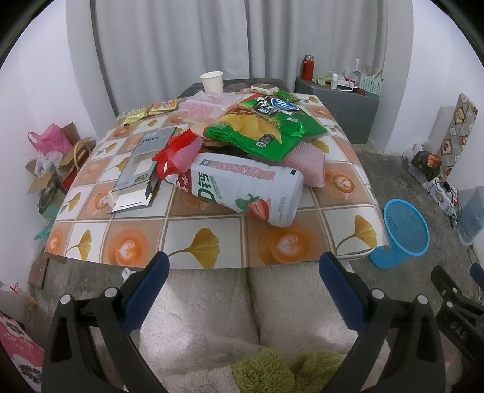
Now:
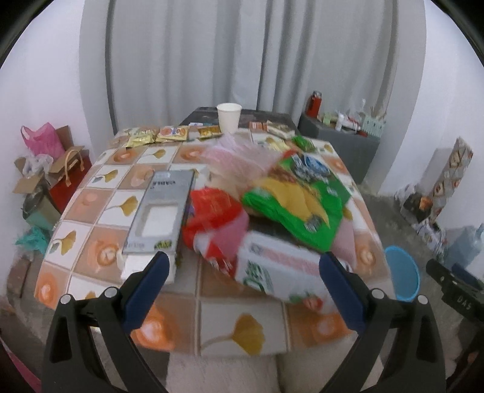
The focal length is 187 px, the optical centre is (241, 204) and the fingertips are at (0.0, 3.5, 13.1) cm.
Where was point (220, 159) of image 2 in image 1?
[189, 109]
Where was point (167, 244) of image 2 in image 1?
[144, 176]
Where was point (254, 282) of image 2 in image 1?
[205, 191]
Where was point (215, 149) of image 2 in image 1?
[187, 103]
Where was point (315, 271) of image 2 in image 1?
[256, 173]
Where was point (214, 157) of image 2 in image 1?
[185, 109]
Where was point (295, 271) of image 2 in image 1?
[237, 175]
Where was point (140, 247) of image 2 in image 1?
[125, 184]
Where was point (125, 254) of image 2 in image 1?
[114, 192]
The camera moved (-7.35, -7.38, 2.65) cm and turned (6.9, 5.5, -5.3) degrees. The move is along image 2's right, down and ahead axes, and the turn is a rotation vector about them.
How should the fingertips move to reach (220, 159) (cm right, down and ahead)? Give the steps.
In image 1: (189, 109)
Lens distortion: too large to triangulate
Estimated depth ~ 26.8 cm
Right of the camera ~ -3.0 cm
Down from the camera ~ -6.6 cm
Offset = (right, down, depth) - fingertips = (-3.0, -6.6, 26.8) - (0.0, 3.5, 13.1) = (-3.0, -10.1, 13.7) cm
Is that point where the fingertips would close? no
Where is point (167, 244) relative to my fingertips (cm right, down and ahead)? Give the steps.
In image 1: (144, 176)
Lens distortion: too large to triangulate
Estimated depth ~ 20.9 cm
Right of the camera ~ -8.9 cm
Down from the camera ~ 4.8 cm
Offset = (right, down, depth) - fingertips = (-8.9, 4.8, 20.9) - (0.0, 3.5, 13.1) = (-8.9, 1.3, 7.8) cm
Is that point where the fingertips would close? no
